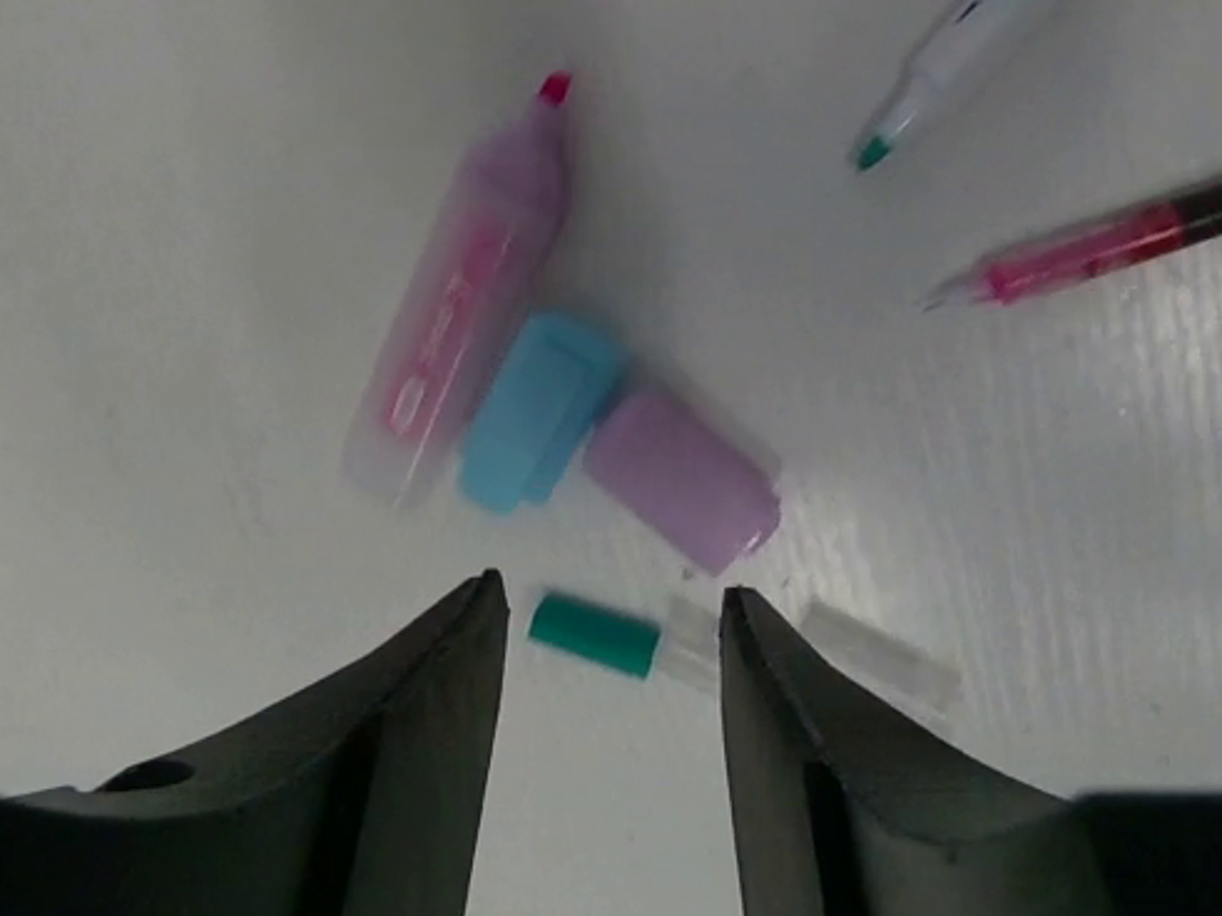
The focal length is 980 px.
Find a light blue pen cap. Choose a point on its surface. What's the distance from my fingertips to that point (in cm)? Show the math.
Where the fingertips would meet: at (609, 610), depth ≈ 14.9 cm
Light blue pen cap: at (561, 374), depth ≈ 20.9 cm
Ahead = object depth - fingertip depth = 20.9 - 14.9 = 6.0 cm
Right of the fingertips ≈ -1.3 cm
Down from the fingertips ≈ -4.3 cm
Total distance = sqrt(ahead^2 + right^2 + down^2) = sqrt(6.0^2 + (-1.3)^2 + (-4.3)^2) = 7.5 cm
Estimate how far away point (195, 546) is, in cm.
25.7
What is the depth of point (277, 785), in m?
0.072
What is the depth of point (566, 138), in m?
0.207
